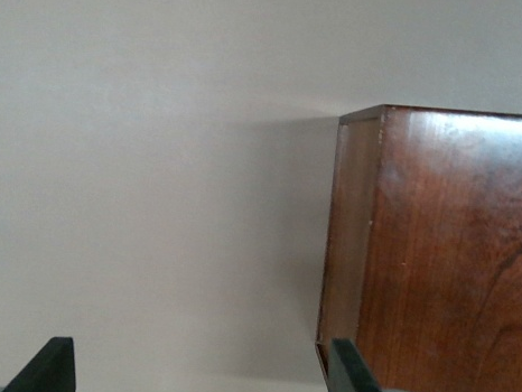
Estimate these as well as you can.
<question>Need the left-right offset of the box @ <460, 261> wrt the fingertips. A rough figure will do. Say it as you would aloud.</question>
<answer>Right: twenty-four centimetres.</answer>
